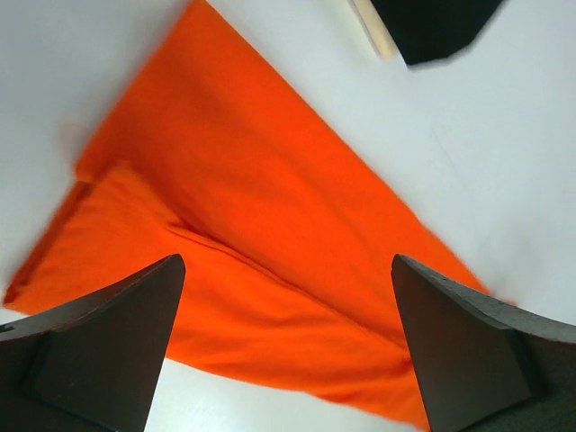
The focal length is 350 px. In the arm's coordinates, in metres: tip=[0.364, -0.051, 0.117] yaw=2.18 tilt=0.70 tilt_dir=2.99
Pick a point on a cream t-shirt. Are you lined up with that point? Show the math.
Cream t-shirt: pixel (371, 31)
Going straight down, the gripper lands at: (206, 193)
Gap right in the image: about 0.128 m
Gap up in the image: about 0.102 m
Image right, in the arm's axes = (cos(yaw), sin(yaw)) = (cos(2.18), sin(2.18)) = (-0.572, 0.820)
Image up, in the arm's axes = (-sin(yaw), cos(yaw)) = (-0.820, -0.572)
Move = gap right * image right + gap up * image up = 0.128 * (-0.572, 0.820) + 0.102 * (-0.820, -0.572) = (-0.157, 0.047) m
Target = tip + move = (0.364, -0.051) + (-0.157, 0.047) = (0.207, -0.004) m
Length of the move = sqrt((-0.157)^2 + 0.047^2) = 0.164 m
Lined up (within 0.02 m)? 0.164 >= 0.02, so no
